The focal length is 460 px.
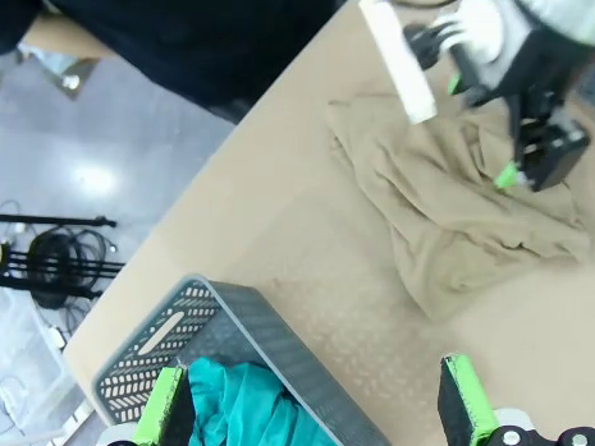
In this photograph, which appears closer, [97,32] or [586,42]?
[586,42]

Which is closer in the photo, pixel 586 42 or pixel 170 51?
pixel 586 42

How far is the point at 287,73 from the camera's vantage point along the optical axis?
600 mm

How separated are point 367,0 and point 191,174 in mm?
1463

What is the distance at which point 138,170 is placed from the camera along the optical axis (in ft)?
5.72

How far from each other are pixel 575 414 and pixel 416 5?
0.53 m

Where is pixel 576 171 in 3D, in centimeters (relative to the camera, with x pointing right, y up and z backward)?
(31.5, 5.7, -46.1)

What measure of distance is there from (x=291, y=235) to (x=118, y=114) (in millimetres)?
1529

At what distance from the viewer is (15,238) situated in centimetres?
199.6

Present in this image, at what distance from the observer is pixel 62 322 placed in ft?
5.88

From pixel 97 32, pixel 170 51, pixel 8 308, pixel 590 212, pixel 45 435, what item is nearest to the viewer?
pixel 590 212

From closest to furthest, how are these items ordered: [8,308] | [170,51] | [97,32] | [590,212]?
[590,212]
[97,32]
[170,51]
[8,308]

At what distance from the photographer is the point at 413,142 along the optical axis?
0.48m

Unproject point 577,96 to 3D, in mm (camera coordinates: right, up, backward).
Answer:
(330, 148, -467)

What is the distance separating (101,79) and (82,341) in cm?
156.8

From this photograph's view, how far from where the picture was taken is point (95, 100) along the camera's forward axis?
1.90 m

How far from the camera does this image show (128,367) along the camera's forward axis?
1.754 ft

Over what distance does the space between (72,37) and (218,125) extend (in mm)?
1102

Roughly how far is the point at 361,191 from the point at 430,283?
14.3cm

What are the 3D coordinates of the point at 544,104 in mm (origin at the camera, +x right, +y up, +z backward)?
(156, 75, -261)

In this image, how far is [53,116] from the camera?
1995 millimetres

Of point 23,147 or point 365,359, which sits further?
point 23,147

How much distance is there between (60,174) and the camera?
1.92 m
